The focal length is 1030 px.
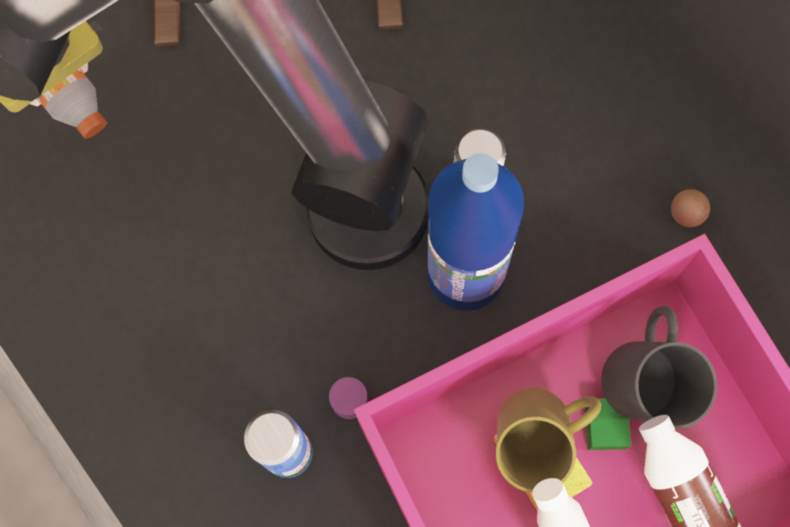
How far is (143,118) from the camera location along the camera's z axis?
1.238m

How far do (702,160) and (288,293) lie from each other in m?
0.508

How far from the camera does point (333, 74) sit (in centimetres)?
85.2

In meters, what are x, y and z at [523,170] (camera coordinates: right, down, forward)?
(0.151, -0.109, 1.205)

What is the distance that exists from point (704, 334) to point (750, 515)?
0.197 m

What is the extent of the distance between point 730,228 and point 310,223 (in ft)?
1.577

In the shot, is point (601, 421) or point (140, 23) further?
point (140, 23)

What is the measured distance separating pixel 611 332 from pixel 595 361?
0.125 feet

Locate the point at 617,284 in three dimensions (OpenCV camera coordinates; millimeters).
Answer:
(225, 21, 1037)

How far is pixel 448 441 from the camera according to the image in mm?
1111

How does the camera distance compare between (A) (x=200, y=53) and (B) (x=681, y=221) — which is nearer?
(B) (x=681, y=221)

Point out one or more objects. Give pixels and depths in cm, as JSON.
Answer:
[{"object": "bottle", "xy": [471, 230], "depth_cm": 92.2}, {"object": "cylinder", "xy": [347, 397], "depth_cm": 110.4}]

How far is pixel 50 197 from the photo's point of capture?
47.68 inches

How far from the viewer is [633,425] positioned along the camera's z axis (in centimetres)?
111.1

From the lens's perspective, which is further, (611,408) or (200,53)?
(200,53)

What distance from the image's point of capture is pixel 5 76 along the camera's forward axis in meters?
0.851

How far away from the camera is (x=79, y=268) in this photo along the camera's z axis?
3.884 feet

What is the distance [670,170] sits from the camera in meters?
1.201
